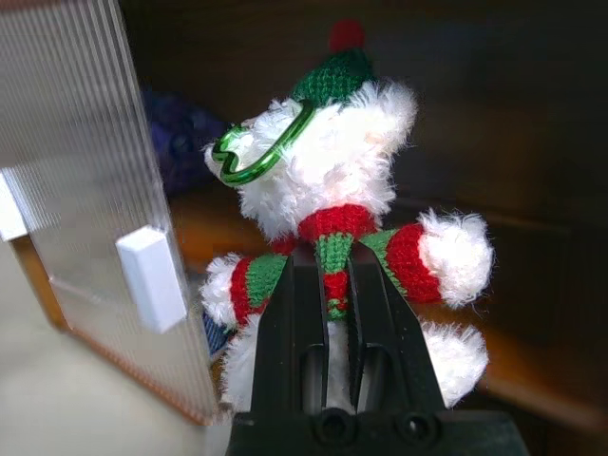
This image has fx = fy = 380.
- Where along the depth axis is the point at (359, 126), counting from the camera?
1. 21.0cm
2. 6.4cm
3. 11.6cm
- 3
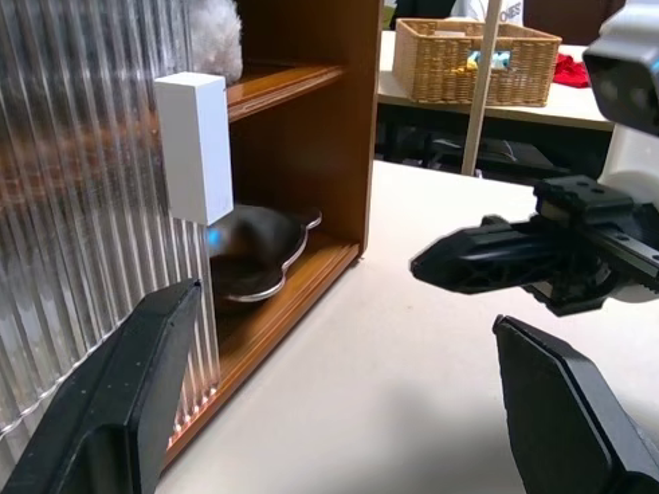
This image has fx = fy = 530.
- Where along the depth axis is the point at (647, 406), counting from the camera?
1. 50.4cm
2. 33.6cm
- 2
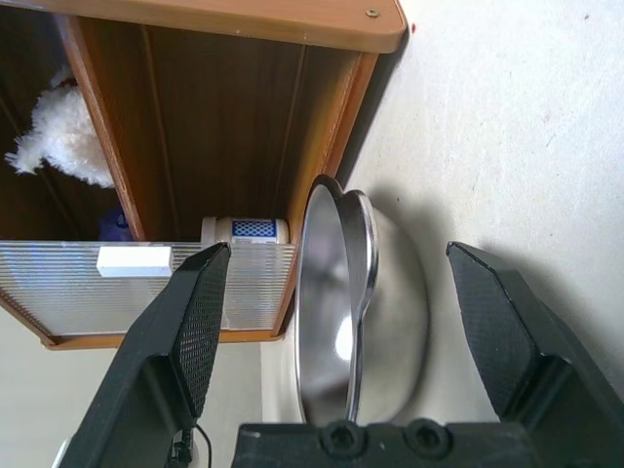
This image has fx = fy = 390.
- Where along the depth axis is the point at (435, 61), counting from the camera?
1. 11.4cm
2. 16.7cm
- 2
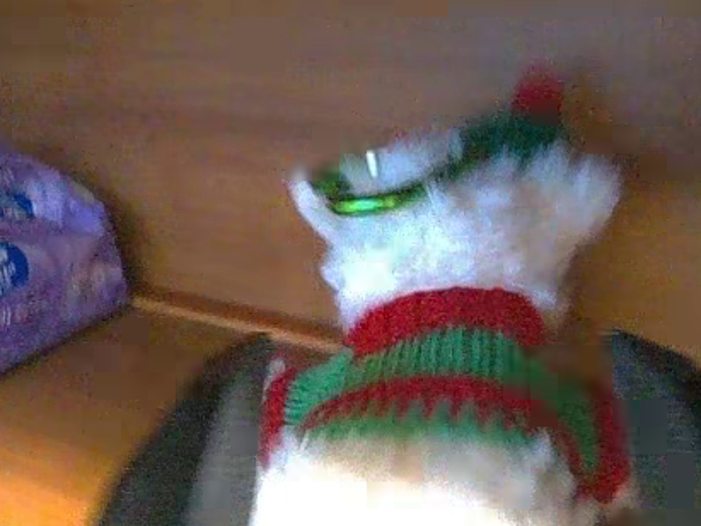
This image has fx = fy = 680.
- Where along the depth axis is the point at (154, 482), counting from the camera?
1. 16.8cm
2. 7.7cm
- 2
